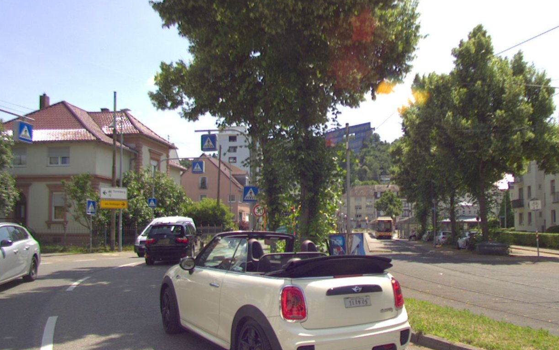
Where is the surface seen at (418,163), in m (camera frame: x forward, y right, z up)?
(42.00, 12.97, 1.04)

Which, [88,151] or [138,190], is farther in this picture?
[138,190]

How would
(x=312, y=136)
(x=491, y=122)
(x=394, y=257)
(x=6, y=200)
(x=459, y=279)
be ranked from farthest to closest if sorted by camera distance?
(x=6, y=200), (x=491, y=122), (x=459, y=279), (x=312, y=136), (x=394, y=257)

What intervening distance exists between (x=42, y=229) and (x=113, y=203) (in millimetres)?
8216

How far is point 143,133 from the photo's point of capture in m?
37.3

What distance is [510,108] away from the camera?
2539cm

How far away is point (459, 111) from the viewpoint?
27938 millimetres

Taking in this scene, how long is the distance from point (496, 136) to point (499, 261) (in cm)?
737

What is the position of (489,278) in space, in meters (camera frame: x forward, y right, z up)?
(13.64, 6.53, -3.13)

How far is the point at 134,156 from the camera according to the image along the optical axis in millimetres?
36956

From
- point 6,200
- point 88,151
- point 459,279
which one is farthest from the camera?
point 88,151

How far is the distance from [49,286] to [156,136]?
32283mm

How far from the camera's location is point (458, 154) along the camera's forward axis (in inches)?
1160

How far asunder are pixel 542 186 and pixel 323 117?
43.9 metres

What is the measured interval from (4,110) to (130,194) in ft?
47.6

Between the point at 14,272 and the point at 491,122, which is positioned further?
the point at 491,122

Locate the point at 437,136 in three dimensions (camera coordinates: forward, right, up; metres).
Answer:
(32.26, 11.36, 2.64)

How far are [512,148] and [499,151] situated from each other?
91 centimetres

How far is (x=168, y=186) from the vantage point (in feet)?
117

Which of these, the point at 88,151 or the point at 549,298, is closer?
the point at 549,298

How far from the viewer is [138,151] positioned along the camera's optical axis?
3697 centimetres

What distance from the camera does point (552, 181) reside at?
146 feet

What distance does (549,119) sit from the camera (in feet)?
83.5
